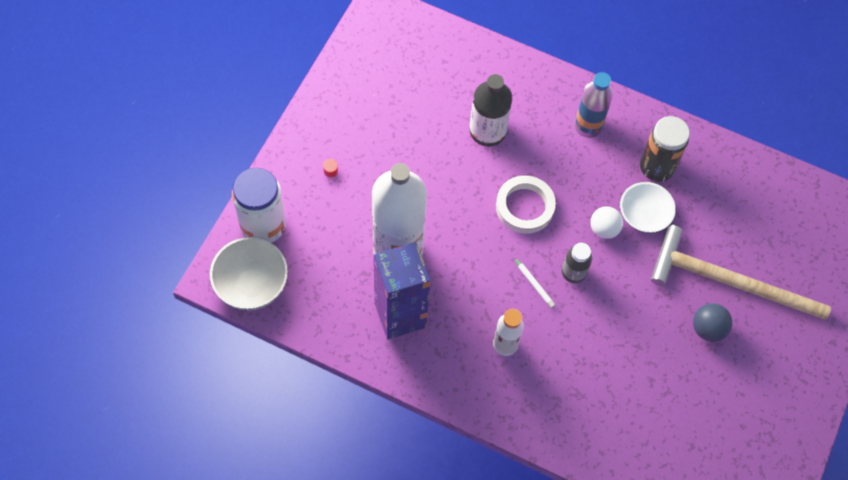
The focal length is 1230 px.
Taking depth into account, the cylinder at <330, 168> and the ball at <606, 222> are 0.51 meters apart.
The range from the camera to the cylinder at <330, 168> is 2.23 meters.
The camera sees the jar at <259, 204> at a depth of 2.06 meters.
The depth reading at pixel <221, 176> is 3.29 meters.
